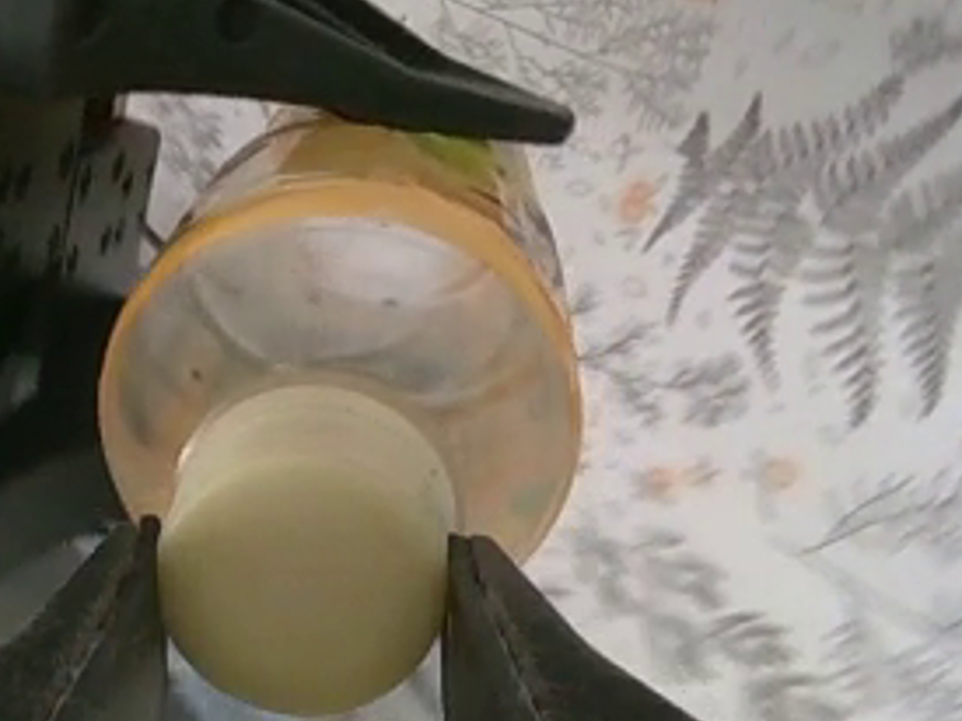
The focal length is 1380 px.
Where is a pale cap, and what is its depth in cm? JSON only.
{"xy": [302, 519], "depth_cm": 13.9}
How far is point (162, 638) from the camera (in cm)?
13.9
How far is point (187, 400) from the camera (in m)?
0.176
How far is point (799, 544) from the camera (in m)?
0.401
